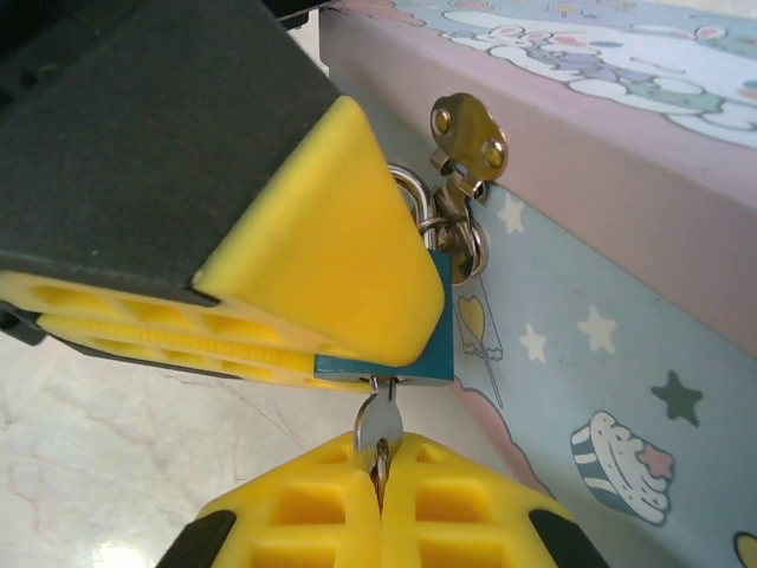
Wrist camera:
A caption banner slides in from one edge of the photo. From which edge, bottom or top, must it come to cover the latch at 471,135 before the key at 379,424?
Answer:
top
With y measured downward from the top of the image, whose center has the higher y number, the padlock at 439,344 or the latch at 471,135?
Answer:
the padlock
